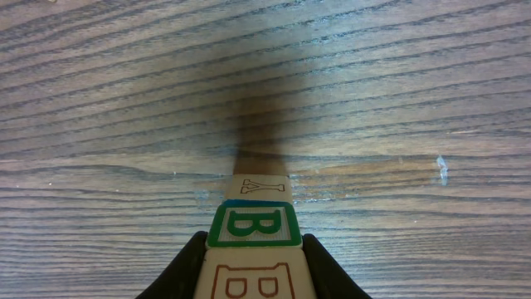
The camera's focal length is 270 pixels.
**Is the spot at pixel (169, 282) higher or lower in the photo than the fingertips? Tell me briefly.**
In the photo, the spot at pixel (169, 282) appears lower than the fingertips.

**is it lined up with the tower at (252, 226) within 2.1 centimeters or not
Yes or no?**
yes

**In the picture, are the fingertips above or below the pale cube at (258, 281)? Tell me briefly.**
The fingertips appear above the pale cube at (258, 281) in the picture.

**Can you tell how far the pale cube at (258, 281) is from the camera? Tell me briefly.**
Looking through the camera, the pale cube at (258, 281) is about 7.0 centimeters away.

